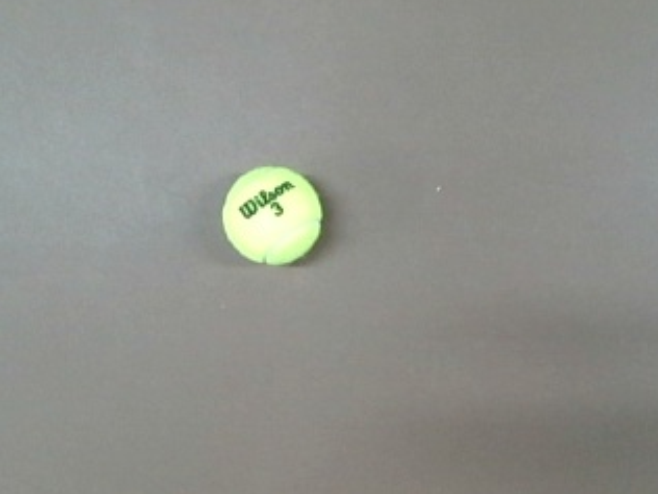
Along the camera's viewing axis, the spot at pixel (x=173, y=105) is sixty-one centimetres out.
Relative to the camera, the spot at pixel (x=298, y=351) sits at a depth of sixty-one centimetres.
The z-distance from the camera to the spot at pixel (x=221, y=340) is sixty-one centimetres.
